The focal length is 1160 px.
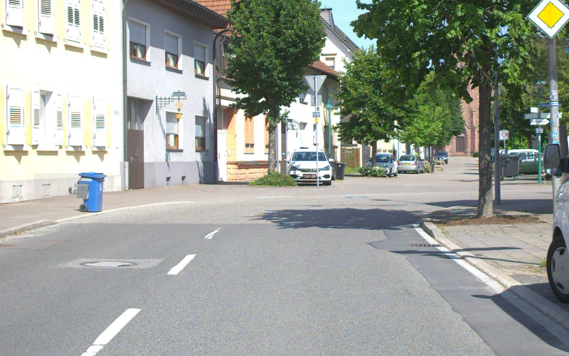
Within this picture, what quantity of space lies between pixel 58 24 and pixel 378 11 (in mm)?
12853

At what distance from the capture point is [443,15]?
66.0 feet

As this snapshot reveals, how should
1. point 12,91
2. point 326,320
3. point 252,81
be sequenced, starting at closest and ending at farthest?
point 326,320 < point 12,91 < point 252,81

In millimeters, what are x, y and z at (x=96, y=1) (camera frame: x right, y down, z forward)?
(-5787, -5407, 35772)

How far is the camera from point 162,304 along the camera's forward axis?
11531 millimetres

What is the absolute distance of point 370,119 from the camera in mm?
76445

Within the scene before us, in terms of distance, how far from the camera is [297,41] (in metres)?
44.2

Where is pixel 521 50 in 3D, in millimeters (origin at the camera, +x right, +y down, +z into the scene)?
(4060, -2172, 19847)

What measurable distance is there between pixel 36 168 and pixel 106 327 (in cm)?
2217

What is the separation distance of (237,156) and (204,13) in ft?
34.7

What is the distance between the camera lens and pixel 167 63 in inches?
1659

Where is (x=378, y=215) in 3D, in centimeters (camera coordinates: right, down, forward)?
(214, 85, 2632)

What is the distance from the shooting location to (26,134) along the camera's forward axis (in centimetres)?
3047

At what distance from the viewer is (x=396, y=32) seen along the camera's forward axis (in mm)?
20677

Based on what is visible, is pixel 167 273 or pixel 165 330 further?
pixel 167 273

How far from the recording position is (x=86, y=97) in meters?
34.6

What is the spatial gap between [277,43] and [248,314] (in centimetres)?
3347

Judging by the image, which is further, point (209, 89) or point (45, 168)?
point (209, 89)

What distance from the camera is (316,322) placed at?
10.4 m

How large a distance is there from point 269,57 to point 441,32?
2288 cm

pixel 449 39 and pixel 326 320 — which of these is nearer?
pixel 326 320

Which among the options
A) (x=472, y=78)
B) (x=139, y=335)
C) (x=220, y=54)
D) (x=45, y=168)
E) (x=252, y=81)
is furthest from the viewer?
(x=220, y=54)

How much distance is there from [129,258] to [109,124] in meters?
20.3
